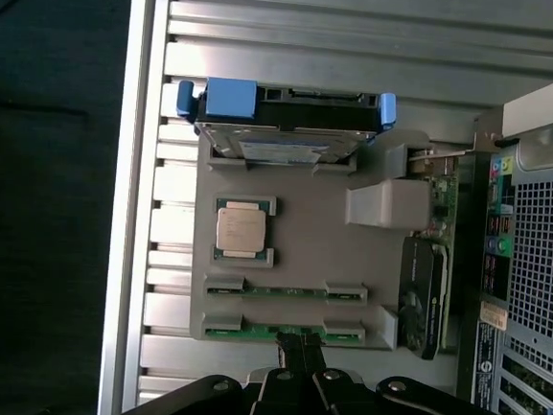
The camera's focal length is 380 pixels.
Looking through the camera, the grey parts tray at (301,249) is about 35.3 centimetres away.
The camera sees the ram at (263,330) at a depth of 34.1 centimetres.
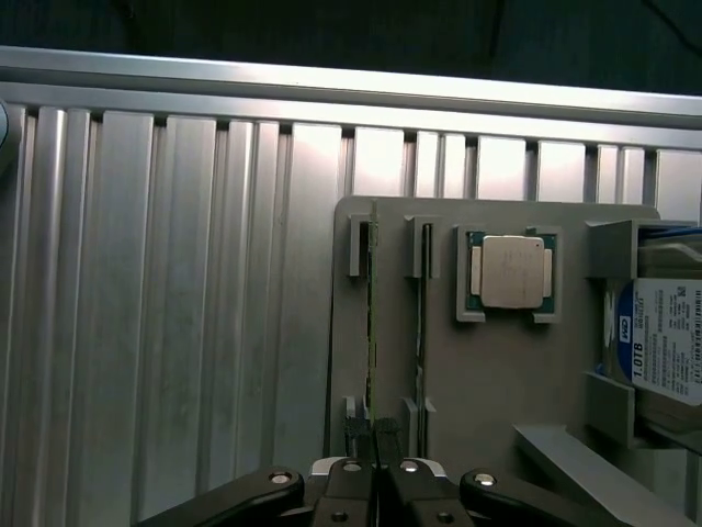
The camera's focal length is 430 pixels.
Looking through the camera, the grey holder at (483,385) is about 26.9 centimetres away.
The camera sees the processor chip at (510,272) at a depth of 25.6 centimetres.
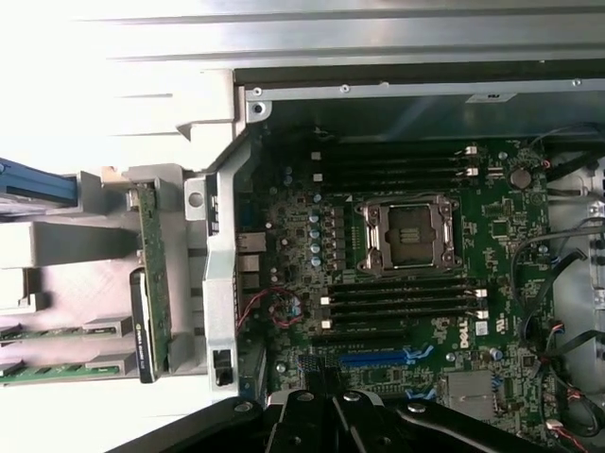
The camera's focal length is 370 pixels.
Looking through the camera, the motherboard at (302,236) is about 35.8 centimetres away.
The camera sees the point at (121,142) at a depth of 37.6 centimetres.
